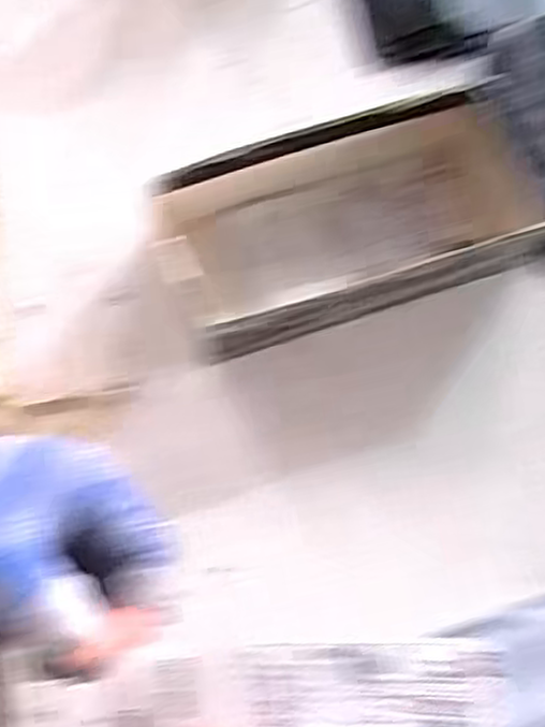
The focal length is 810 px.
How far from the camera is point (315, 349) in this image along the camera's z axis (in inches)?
18.72

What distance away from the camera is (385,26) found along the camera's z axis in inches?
21.96

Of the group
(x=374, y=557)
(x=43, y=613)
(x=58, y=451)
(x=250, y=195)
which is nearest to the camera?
(x=43, y=613)

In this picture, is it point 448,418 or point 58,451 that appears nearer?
point 58,451

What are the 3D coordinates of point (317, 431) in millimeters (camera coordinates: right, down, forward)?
(25, 39, 465)

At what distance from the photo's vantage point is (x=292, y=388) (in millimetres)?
471

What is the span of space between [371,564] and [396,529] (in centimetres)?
2.3

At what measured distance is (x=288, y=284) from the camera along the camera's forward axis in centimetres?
49.7

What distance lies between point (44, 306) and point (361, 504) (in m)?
0.219

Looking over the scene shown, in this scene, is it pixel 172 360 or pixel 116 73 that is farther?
pixel 116 73

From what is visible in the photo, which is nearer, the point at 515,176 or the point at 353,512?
the point at 353,512

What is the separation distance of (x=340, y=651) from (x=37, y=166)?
1.214 feet

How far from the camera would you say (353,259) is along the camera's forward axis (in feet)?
1.660

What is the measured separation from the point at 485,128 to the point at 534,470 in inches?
8.72

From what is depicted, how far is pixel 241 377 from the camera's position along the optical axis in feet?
1.541

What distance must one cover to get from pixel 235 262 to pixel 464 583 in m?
0.226

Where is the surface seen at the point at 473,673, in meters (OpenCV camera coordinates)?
(0.067, 0.104, 0.274)

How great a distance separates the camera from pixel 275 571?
1.439 ft

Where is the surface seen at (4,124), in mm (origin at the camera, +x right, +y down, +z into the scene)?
(-177, -158, 525)

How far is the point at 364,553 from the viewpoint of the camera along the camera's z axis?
0.442 metres

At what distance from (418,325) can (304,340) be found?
7.0 centimetres

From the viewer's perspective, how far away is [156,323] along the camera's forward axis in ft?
1.568

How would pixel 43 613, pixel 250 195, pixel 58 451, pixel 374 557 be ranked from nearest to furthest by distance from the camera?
pixel 43 613 → pixel 58 451 → pixel 374 557 → pixel 250 195
